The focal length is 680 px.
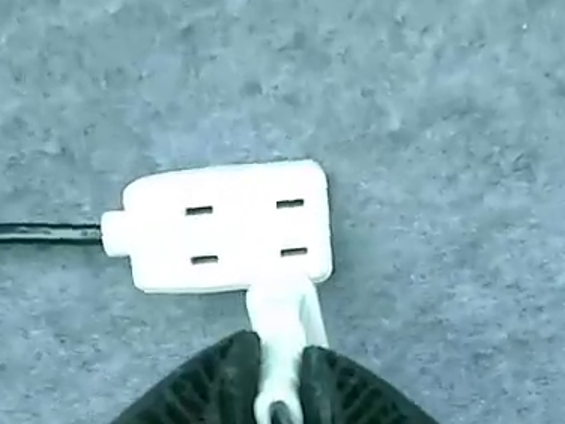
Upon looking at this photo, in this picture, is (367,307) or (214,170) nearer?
(214,170)

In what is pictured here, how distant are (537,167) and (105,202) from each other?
0.116 meters

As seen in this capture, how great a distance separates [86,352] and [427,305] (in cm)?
10.3

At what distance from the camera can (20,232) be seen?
0.611 feet

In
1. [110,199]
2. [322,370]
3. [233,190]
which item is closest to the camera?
[322,370]

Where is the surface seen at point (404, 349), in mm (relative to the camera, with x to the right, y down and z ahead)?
(37, 42, 203)

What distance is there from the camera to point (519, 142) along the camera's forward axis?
175 mm

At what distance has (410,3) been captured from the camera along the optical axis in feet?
0.529

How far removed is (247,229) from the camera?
165 mm

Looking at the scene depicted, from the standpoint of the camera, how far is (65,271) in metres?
0.194

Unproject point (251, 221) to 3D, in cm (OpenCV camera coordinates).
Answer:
(-0.7, 0.2, 16.5)

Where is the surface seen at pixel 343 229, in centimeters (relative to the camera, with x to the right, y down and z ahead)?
(1.7, 0.5, 18.6)

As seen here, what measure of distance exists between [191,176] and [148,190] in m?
0.011

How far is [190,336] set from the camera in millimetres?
203

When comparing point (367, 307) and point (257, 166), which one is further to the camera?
point (367, 307)

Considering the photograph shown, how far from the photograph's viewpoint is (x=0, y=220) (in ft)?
0.616

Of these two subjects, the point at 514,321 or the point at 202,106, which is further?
the point at 514,321

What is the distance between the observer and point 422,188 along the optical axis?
0.181m

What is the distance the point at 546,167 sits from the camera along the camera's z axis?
178 mm

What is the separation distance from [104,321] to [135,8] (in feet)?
0.293

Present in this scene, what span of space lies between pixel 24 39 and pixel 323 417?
0.116 m

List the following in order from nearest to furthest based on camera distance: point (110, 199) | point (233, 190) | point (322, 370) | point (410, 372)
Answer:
point (322, 370), point (233, 190), point (110, 199), point (410, 372)

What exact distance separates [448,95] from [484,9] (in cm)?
2.2
